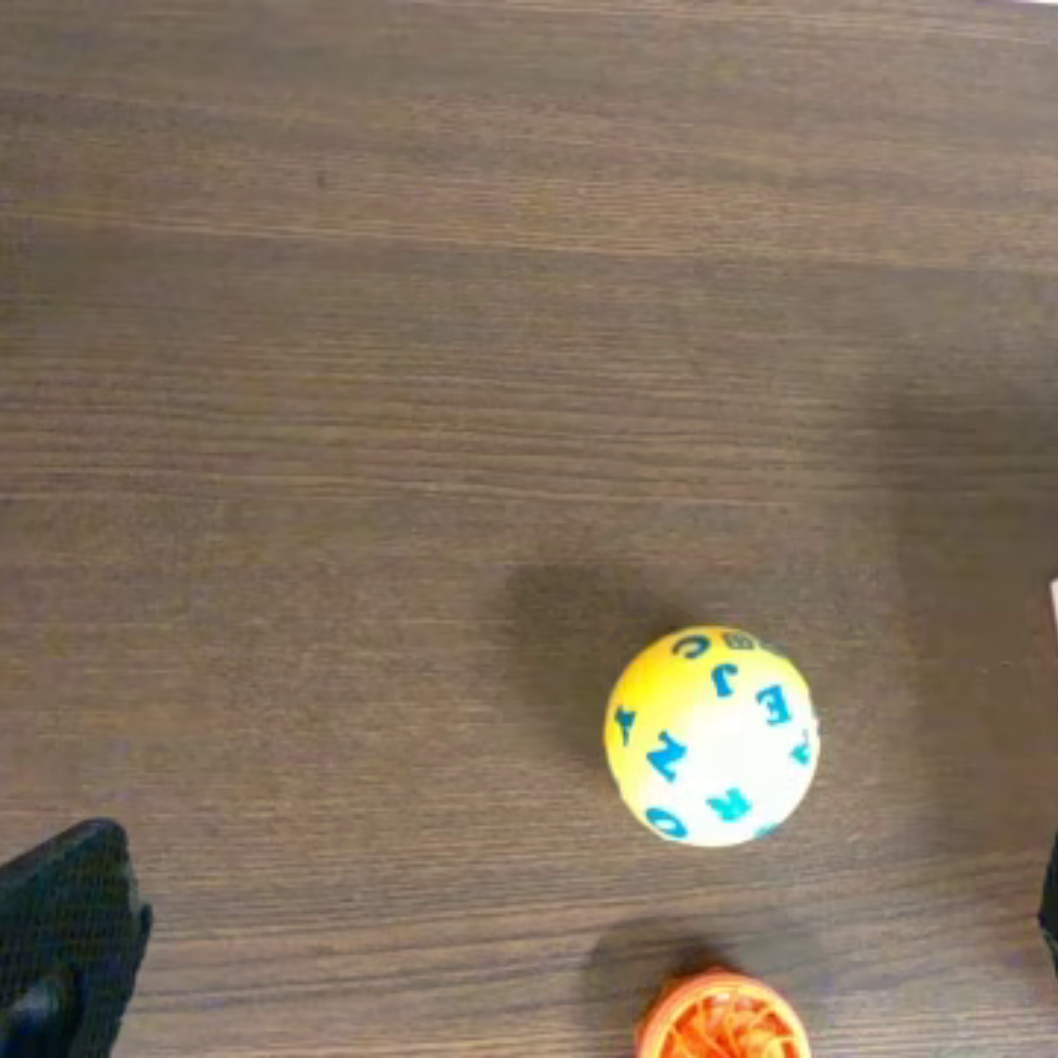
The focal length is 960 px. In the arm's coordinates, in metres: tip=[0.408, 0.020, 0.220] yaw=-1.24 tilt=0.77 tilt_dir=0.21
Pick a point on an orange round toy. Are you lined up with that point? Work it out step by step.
Orange round toy: pixel (721, 1012)
Where the gripper would land if lowered straight down: (516, 843)
Error right in the picture ≈ 0.063 m
Error up in the picture ≈ -0.048 m
Picture right, in the arm's axes = (cos(yaw), sin(yaw)) = (cos(-1.24), sin(-1.24)) = (0.325, -0.946)
Picture up, in the arm's axes = (-sin(yaw), cos(yaw)) = (0.946, 0.325)
Move = error right × picture right + error up × picture up = 0.063 × (0.325, -0.946) + (-0.048) × (0.946, 0.325) = (-0.025, -0.075) m
Goal = tip + move = (0.408, 0.020) + (-0.025, -0.075) = (0.383, -0.055) m
Distance to move = √((-0.025)² + (-0.075)²) = 0.079 m
Lined up (within 0.02 m)? 0.079 ≥ 0.02, so no
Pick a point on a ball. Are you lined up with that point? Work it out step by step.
Ball: pixel (712, 733)
Where the gripper would land if lowered straight down: (516, 843)
Error right in the picture ≈ 0.052 m
Error up in the picture ≈ 0.032 m
Picture right, in the arm's axes = (cos(yaw), sin(yaw)) = (cos(-1.24), sin(-1.24)) = (0.325, -0.946)
Picture up, in the arm's axes = (-sin(yaw), cos(yaw)) = (0.946, 0.325)
Move = error right × picture right + error up × picture up = 0.052 × (0.325, -0.946) + 0.032 × (0.946, 0.325) = (0.047, -0.039) m
Goal = tip + move = (0.408, 0.020) + (0.047, -0.039) = (0.455, -0.019) m
Distance to move = √(0.047² + (-0.039)²) = 0.061 m
Lined up (within 0.02 m)? 0.061 ≥ 0.02, so no
